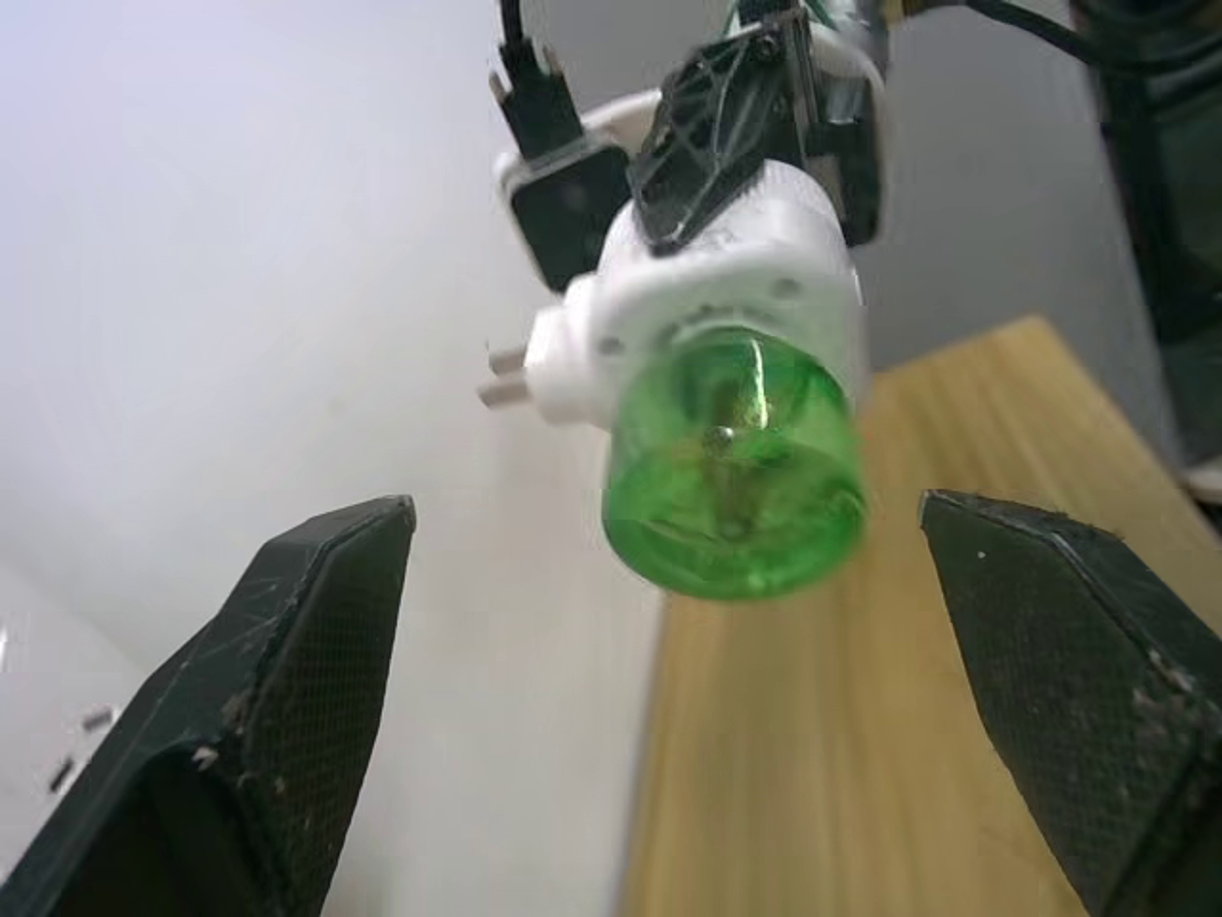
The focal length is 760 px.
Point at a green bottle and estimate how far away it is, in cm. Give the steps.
Position in the image: (728, 533)
Edges: (733, 329), (733, 598)
Span in pixels = 598 - 329 = 269 px
Actual span ≈ 5.2 cm
Depth = focal length · actual span / span in pixels = 760 · 5.2 / 269 = 14.7 cm
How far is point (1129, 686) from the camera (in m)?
0.063
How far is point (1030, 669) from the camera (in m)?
0.079
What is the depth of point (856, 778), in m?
0.401
